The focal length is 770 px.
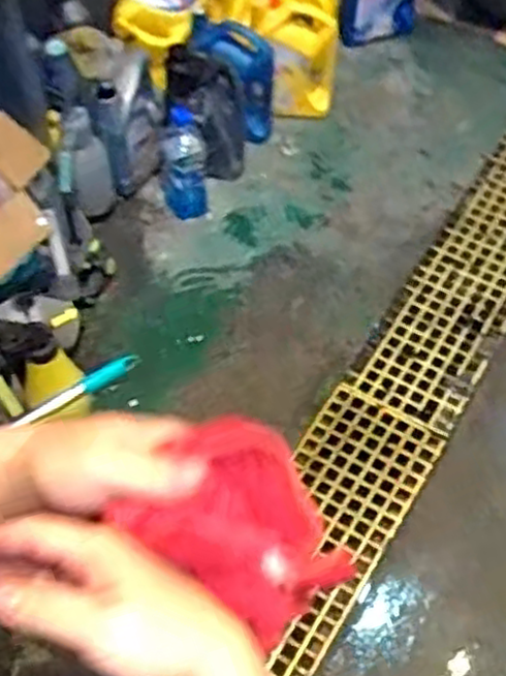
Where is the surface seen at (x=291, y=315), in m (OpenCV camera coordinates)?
(0.090, -0.043, 1.841)

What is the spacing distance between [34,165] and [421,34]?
137.4 cm

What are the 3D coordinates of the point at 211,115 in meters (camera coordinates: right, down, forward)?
(-0.108, -0.546, 2.059)

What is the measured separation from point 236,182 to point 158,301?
410 mm

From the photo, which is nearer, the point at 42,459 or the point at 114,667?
the point at 114,667

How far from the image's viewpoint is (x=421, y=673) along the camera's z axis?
54.89 inches

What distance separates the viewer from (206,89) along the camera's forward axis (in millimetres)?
2003

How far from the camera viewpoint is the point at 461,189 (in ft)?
7.183

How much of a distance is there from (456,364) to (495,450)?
0.233 meters

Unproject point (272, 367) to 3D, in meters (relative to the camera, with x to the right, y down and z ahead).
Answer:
(0.045, 0.079, 1.857)

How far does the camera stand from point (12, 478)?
404 mm

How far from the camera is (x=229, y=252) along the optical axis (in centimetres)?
197.8

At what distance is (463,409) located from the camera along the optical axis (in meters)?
1.767

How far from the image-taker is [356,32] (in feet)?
8.459

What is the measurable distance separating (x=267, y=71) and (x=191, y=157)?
0.391 m

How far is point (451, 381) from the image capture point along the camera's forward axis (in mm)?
1818

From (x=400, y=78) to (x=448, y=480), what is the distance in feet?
4.081

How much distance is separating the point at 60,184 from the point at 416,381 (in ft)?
3.089

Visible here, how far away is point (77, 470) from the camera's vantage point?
38.9 cm
